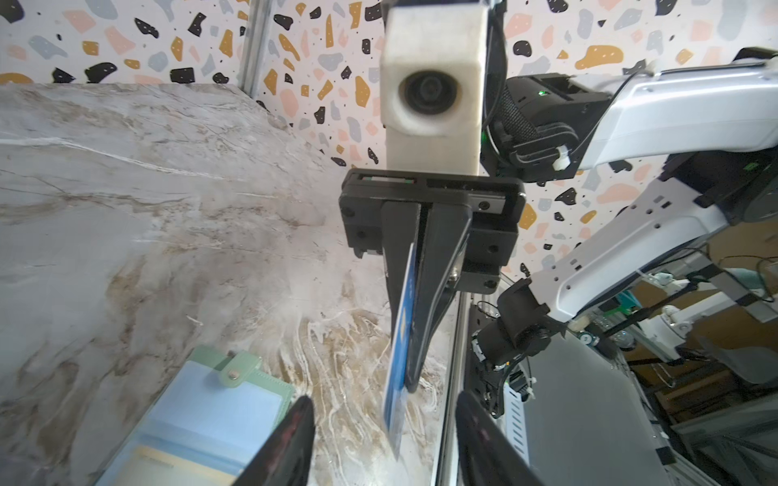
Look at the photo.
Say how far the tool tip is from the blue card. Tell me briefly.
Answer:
From the fingertips, the distance to the blue card comes to 0.5 in.
